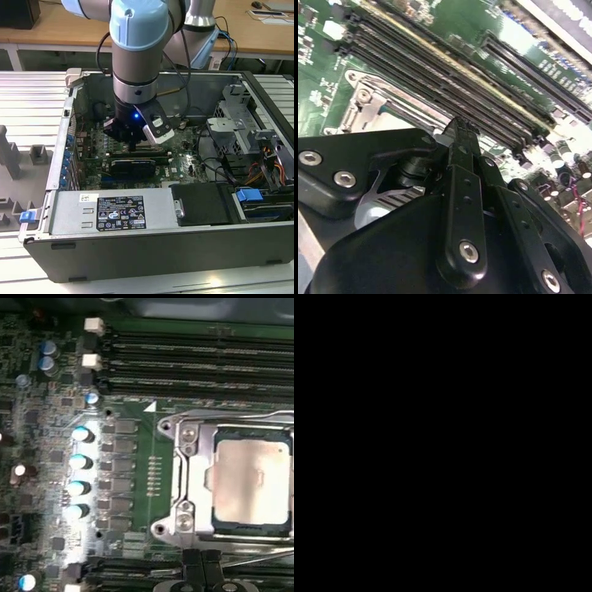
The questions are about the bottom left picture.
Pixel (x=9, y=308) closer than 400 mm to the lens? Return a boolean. True
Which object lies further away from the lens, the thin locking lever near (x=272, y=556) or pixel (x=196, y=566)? The more distant is the thin locking lever near (x=272, y=556).
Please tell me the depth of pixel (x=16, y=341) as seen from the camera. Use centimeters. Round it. Pixel (x=16, y=341) sits about 20 cm away.
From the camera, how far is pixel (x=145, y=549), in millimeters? Around 185 mm.
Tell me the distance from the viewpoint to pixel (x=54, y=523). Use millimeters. About 190 mm.
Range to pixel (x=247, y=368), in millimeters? Estimated at 190 mm.
